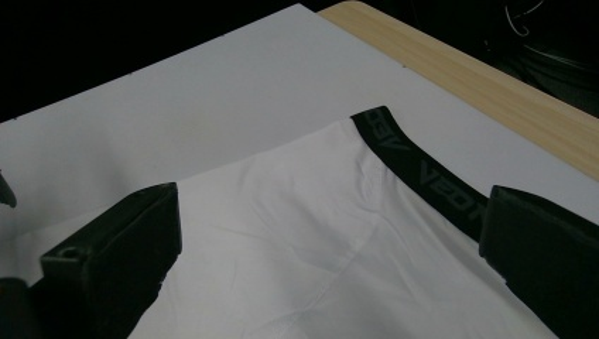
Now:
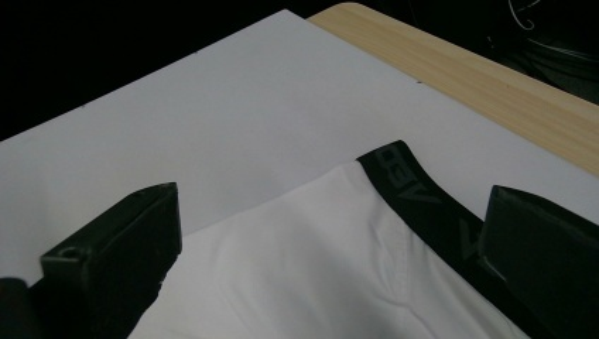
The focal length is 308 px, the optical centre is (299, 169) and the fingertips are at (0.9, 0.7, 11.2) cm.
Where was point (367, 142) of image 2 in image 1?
[359, 107]
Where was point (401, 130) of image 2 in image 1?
[386, 100]
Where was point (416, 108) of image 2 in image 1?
[399, 84]
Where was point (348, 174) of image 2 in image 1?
[343, 127]
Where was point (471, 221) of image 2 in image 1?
[429, 161]
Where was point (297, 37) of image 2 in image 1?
[306, 27]
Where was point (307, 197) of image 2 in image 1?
[309, 143]
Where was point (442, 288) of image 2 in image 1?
[405, 202]
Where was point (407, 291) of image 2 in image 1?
[379, 202]
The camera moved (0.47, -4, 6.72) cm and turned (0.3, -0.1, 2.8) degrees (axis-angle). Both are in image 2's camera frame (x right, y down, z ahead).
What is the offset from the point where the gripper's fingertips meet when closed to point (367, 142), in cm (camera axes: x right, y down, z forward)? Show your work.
Same point in image 1: (359, 107)
Lens distortion: small
Without the rotation = (359, 107) rotated by (-0.3, 0.1, -2.8) degrees = (356, 106)
Shift in y = 106 − 142 = -36 px
Pixels from centre = 106 − 169 = -63 px
Depth = (focal length × move down − pixels from centre × move ahead) ÷ shift = (308 × (-4) − (-63) × 6.72) ÷ (-36) = (-1232 − (-423.36)) ÷ (-36) = -808.64 ÷ (-36) = 22.5 cm
Right of the camera = (x − centre x) × depth ÷ focal length = (367 − 299) × 22.5 ÷ 308 = 5.0 cm
Down from the camera = (y − centre y) × depth ÷ focal length = (142 − 169) × 22.5 ÷ 308 = -2.0 cm
Offset = (right, down, depth) − fingertips = (5.0, -2.0, 22.5) − (0.9, 0.7, 11.2) = (4.1, -2.7, 11.3) cm
If I closed now, would that point be between the fingertips? no
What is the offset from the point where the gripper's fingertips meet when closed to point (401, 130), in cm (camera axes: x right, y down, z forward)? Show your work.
Same point in image 1: (386, 100)
Lens distortion: small
Without the rotation = (386, 100) rotated by (-0.3, 0.1, -2.8) degrees = (383, 97)
Shift in y = 97 − 130 = -33 px
Pixels from centre = 97 − 169 = -72 px
Depth = (focal length × move down − pixels from centre × move ahead) ÷ shift = (308 × (-4) − (-72) × 6.72) ÷ (-33) = (-1232 − (-483.84)) ÷ (-33) = -748.16 ÷ (-33) = 22.7 cm
Right of the camera = (x − centre x) × depth ÷ focal length = (401 − 299) × 22.7 ÷ 308 = 7.5 cm
Down from the camera = (y − centre y) × depth ÷ focal length = (130 − 169) × 22.7 ÷ 308 = -2.9 cm
Offset = (right, down, depth) − fingertips = (7.5, -2.9, 22.7) − (0.9, 0.7, 11.2) = (6.6, -3.6, 11.5) cm
If I closed now, would that point be between the fingertips? no
